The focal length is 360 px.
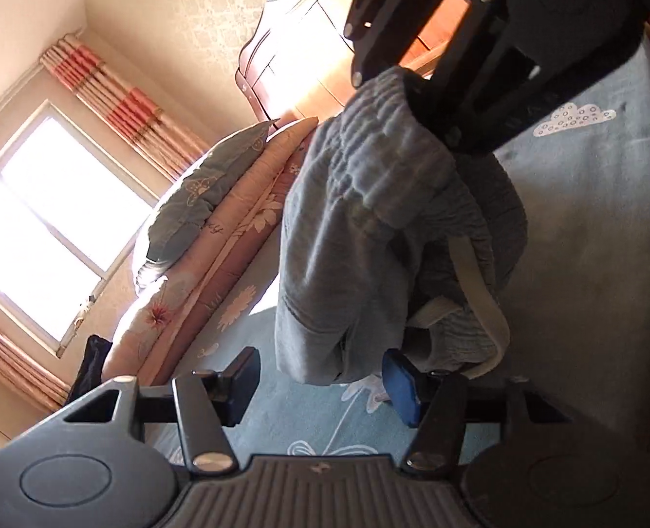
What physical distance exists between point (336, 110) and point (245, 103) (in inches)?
36.65

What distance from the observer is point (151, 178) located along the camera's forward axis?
2.451 m

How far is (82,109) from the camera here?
2.143 m

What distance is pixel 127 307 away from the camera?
92.87 inches

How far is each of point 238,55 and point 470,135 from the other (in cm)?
195.5

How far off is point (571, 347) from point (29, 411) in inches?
117.35

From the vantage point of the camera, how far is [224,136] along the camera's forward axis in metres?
2.619

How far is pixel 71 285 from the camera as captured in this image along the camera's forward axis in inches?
88.27

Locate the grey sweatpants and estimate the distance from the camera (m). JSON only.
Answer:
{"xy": [363, 244], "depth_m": 0.110}

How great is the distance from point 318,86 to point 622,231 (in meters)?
1.414

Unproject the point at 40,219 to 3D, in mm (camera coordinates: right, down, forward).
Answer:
(-2149, -349, 2105)

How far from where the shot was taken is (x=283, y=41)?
1.363 meters

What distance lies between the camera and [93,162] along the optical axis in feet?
7.550

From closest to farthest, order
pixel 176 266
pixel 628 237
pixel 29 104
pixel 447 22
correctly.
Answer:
1. pixel 628 237
2. pixel 447 22
3. pixel 176 266
4. pixel 29 104

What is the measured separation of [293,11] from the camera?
3.915 feet

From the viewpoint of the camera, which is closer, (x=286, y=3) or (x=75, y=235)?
(x=286, y=3)

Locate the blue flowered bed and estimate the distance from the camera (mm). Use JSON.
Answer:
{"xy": [592, 214], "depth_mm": 283}

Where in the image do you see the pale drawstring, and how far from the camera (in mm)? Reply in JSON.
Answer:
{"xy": [480, 297], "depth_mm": 116}

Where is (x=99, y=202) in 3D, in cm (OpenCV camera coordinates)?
(-172.0, -47.5, 235.0)

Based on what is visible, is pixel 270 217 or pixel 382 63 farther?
pixel 270 217
